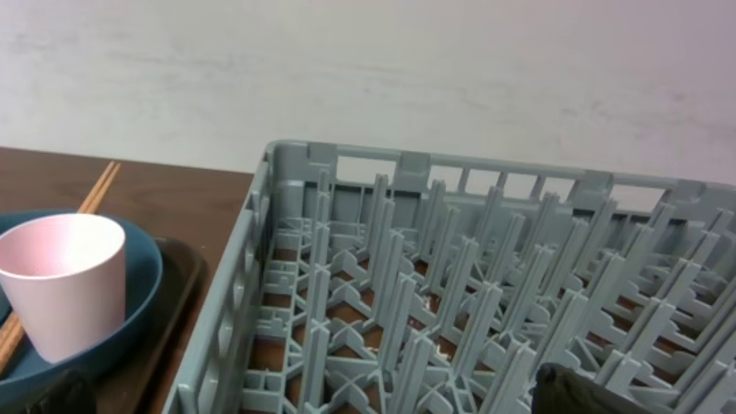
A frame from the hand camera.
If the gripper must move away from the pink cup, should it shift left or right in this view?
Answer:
right
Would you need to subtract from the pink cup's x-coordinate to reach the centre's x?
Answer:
no
